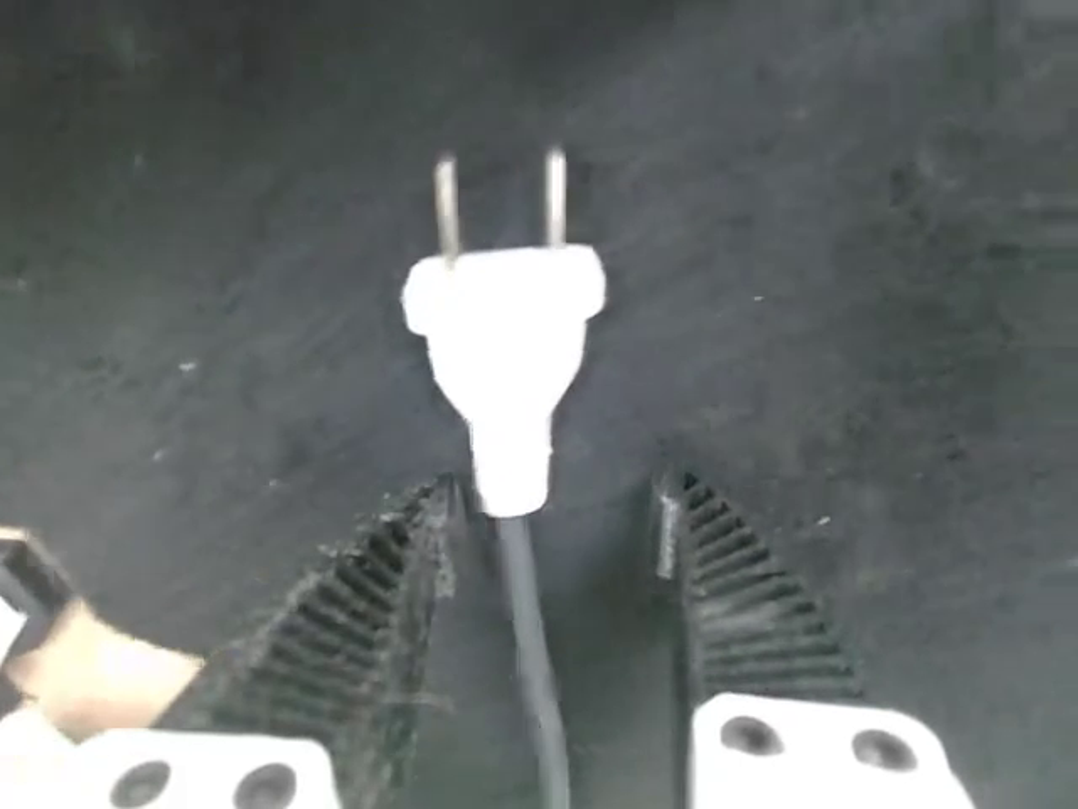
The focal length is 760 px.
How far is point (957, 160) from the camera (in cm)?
10.2
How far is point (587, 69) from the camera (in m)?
0.10
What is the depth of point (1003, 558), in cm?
13.2
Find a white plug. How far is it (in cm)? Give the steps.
Pixel: (499, 316)
Edges: (402, 300), (583, 349)
Size in the image = sqrt((583 - 402)**2 + (349 - 300)**2) = 188 px
Physical size ~ 2.6 cm
Distance = focal length * physical size / size in the image = 760 * 2.6 / 188 = 10.5 cm
